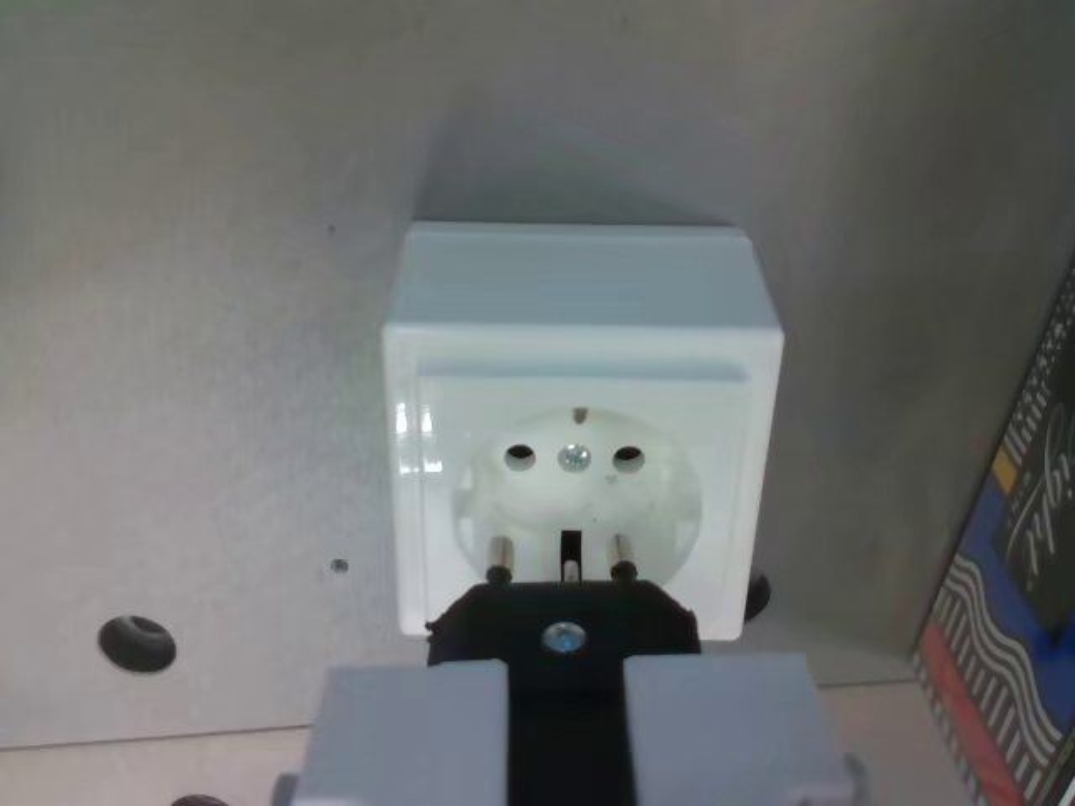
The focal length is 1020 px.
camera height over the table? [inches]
7.2

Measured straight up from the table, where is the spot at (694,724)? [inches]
4.4

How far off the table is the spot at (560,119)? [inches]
0.0

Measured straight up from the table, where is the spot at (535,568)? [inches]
1.6

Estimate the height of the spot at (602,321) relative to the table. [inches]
1.6

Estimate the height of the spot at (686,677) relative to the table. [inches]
4.1

